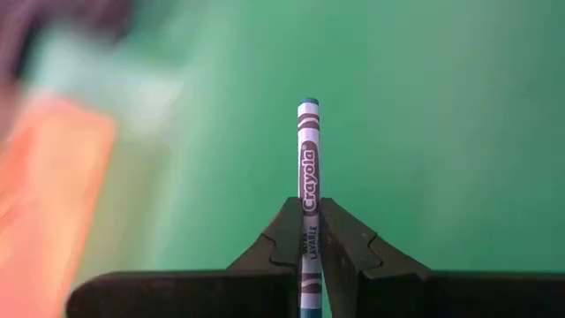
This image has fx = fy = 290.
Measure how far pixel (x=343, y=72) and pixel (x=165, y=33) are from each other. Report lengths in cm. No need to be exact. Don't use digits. nineteen centimetres
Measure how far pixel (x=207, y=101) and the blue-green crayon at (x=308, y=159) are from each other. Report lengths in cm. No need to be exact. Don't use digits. eighteen centimetres
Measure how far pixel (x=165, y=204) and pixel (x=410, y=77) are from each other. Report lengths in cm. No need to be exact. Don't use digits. twenty-two centimetres
